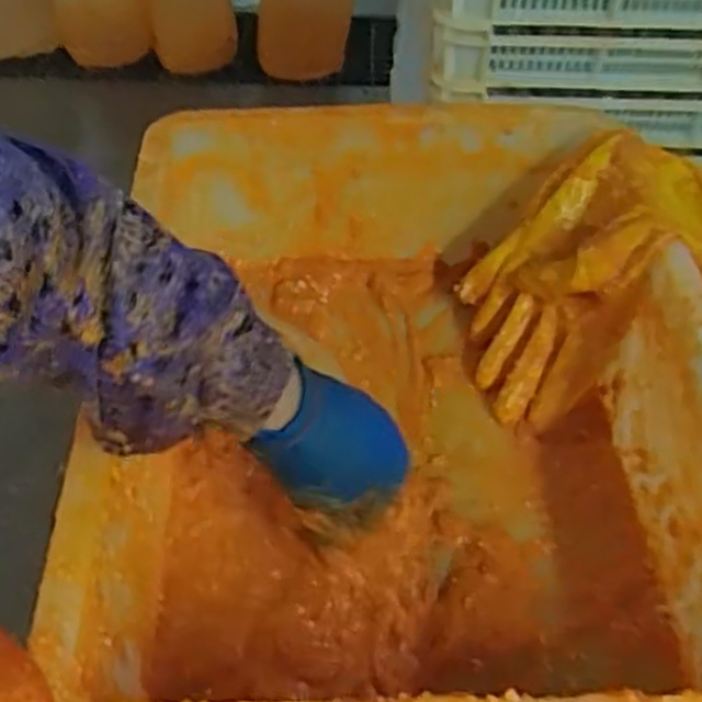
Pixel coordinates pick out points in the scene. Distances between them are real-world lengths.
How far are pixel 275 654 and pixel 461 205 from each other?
0.464 m

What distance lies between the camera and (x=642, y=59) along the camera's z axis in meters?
0.892

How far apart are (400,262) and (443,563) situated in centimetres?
33.8

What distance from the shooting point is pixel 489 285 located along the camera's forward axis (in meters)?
0.774

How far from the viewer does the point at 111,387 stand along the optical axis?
1.361 ft

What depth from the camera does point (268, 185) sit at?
814mm

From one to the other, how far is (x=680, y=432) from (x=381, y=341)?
27.0 cm

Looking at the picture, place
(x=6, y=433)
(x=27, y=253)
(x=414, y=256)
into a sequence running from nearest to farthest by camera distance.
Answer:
(x=27, y=253), (x=414, y=256), (x=6, y=433)

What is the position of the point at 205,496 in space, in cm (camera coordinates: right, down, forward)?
(-10.4, 10.3, 62.1)

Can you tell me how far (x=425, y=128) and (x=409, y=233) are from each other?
104mm

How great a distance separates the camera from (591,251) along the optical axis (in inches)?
26.57

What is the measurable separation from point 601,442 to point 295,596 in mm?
284

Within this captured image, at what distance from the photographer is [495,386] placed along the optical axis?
0.731 m

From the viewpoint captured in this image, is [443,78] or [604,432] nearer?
[604,432]

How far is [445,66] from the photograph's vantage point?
2.953 feet

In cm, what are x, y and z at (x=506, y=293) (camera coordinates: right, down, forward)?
(13.4, -5.0, 76.4)

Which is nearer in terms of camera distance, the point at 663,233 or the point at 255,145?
the point at 663,233

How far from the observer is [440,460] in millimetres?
678

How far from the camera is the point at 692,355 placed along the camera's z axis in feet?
1.917

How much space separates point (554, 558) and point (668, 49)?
538mm

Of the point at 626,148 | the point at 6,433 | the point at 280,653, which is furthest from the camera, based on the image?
the point at 6,433

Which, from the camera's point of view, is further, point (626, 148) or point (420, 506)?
point (626, 148)

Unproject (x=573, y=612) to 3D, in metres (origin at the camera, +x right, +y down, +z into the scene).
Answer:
(0.148, 0.174, 0.598)
